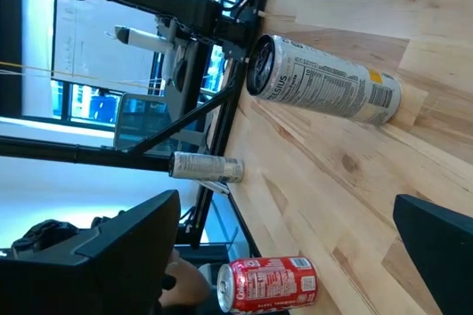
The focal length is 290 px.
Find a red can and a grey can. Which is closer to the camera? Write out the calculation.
Red can: at (265, 285), depth ≈ 34.8 cm
Grey can: at (299, 77), depth ≈ 24.9 cm
Depths: 24.9 < 34.8
Answer: grey can
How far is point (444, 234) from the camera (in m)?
0.082
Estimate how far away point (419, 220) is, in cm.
9.3
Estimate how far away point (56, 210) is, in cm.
289.5
